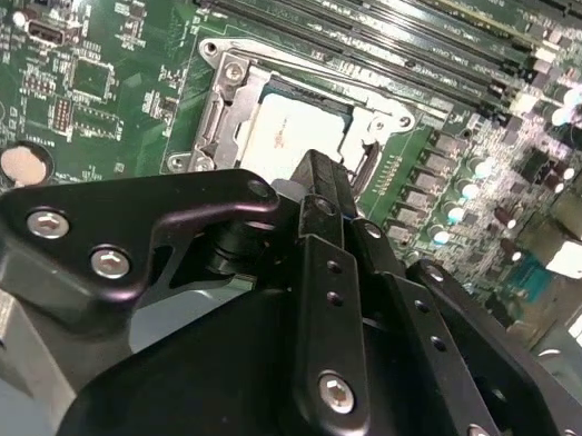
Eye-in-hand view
Roughly how far is point column 520, row 372 from point column 487, row 20 in the actual scene? Use a full sentence.
The actual distance between point column 520, row 372 and point column 487, row 20 is close to 156mm.
What's the distance to point column 530, row 338 from the camera position? Use a full sentence.
Measured from the camera, point column 530, row 338 is 248mm away.
Please verify whether the lens is less than 200mm from point column 520, row 372.
yes
What's the distance between point column 575, row 154 and point column 401, row 164? Use a full sentence.
The segment joining point column 575, row 154 and point column 401, row 164 has a length of 89mm.
